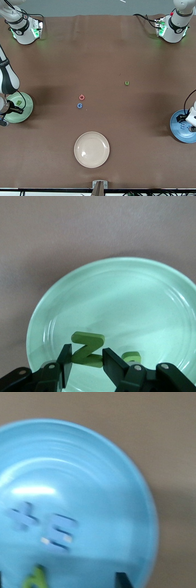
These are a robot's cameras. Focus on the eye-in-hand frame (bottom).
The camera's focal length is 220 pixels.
Q1. Self-check: in my camera frame, up or down to aim at the blue plate located at (x=131, y=475)?
A1. up

Q2. Say how far the tool tip is from the small green letter located at (x=35, y=582). Answer in cm.
A2. 5.7

Q3. how much left or right till im lined up with the blue plate located at (x=131, y=475)
Answer in cm.
A3. 6.2 to the right

Q4. Teleop check — nudging the hand 5cm forward, would it still be short of the blue plate located at (x=131, y=475)?
A4. no

